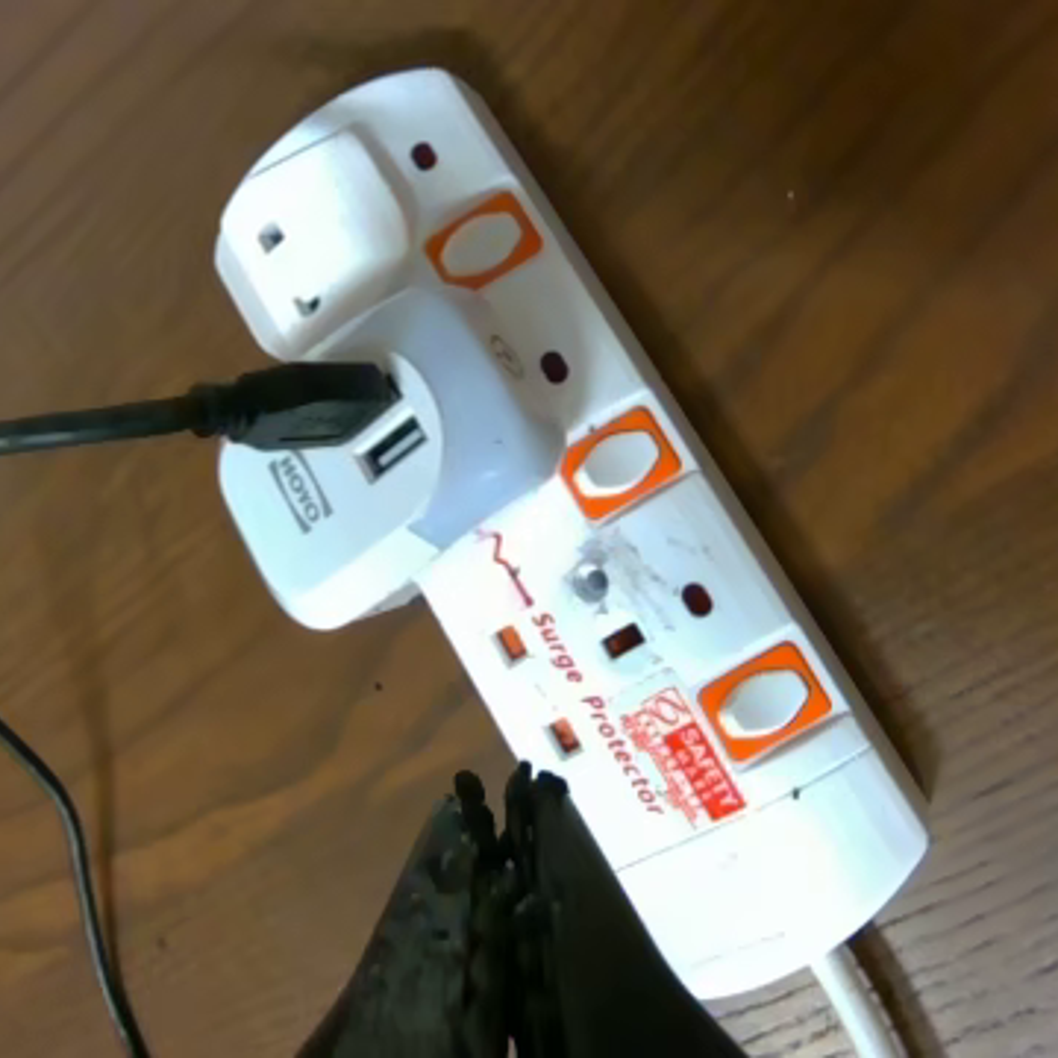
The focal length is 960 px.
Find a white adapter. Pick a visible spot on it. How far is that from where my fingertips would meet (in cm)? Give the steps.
Where the fingertips would meet: at (467, 873), depth: about 9.5 cm
White adapter: at (351, 218), depth: about 20.4 cm
Forward = object depth - fingertip depth = 20.4 - 9.5 = 10.9 cm
Right of the fingertips: about -2.5 cm
Down from the fingertips: about -10.0 cm
Straight-line distance = sqrt(forward^2 + right^2 + down^2) = sqrt(10.9^2 + (-2.5)^2 + (-10.0)^2) = 15.0 cm
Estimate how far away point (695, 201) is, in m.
0.20
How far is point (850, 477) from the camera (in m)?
0.19
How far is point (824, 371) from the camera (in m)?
0.19
